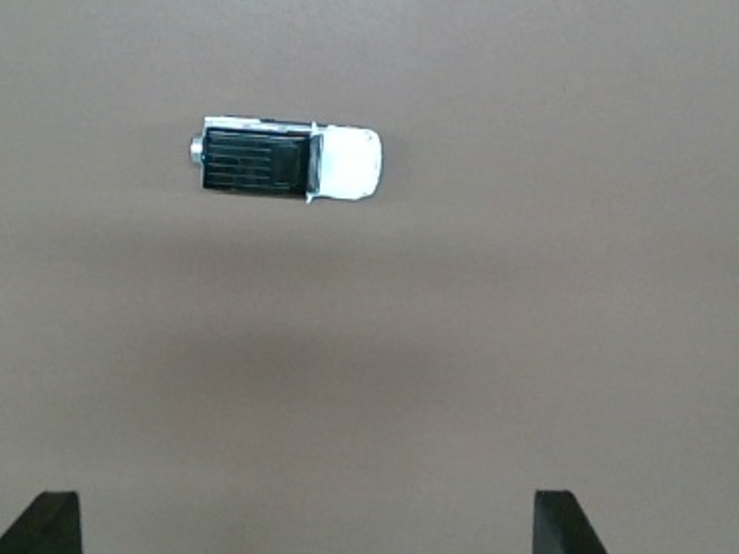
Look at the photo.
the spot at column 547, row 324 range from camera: 610 mm.
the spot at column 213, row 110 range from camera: 549 mm.
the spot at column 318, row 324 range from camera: 598 mm.
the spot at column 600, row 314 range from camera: 610 mm.
